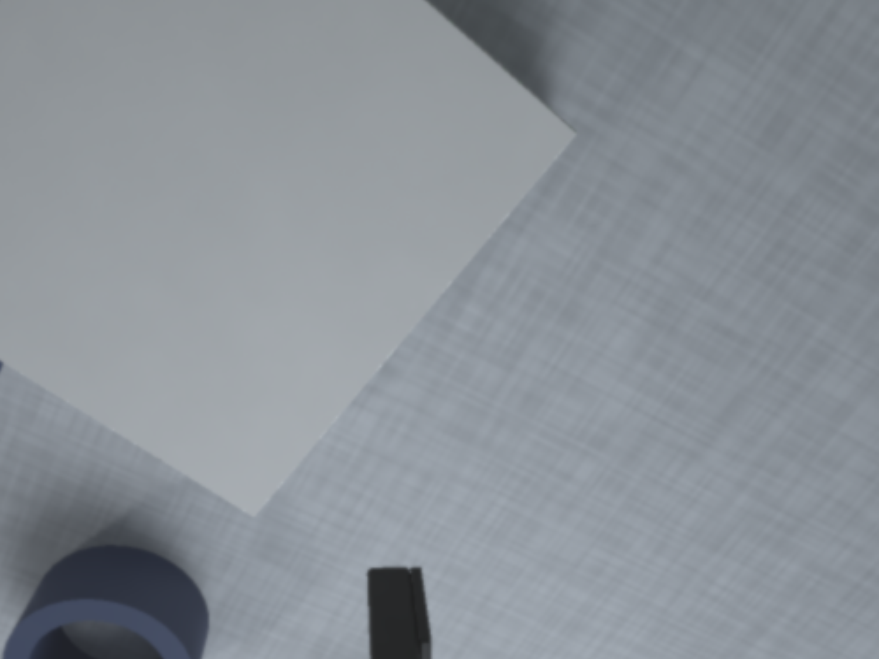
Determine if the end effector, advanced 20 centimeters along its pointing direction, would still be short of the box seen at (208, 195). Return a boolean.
true
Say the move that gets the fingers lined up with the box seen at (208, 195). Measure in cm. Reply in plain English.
Approximately 11.2 centimeters to the left and 1.6 centimeters up.
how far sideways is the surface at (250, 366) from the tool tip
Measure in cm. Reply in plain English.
Approximately 10.0 centimeters to the left.
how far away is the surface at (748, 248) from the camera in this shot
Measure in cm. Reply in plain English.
The surface at (748, 248) sits about 40.2 centimeters away.
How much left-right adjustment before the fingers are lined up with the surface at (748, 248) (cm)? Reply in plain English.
I'd say 14.2 centimeters to the right.
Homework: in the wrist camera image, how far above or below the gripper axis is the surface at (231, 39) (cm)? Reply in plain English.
Around 7.6 centimeters up, I think.
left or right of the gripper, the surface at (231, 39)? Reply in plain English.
Left, no doubt.
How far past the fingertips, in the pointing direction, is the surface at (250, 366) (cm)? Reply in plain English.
Around 23.8 centimeters to go.
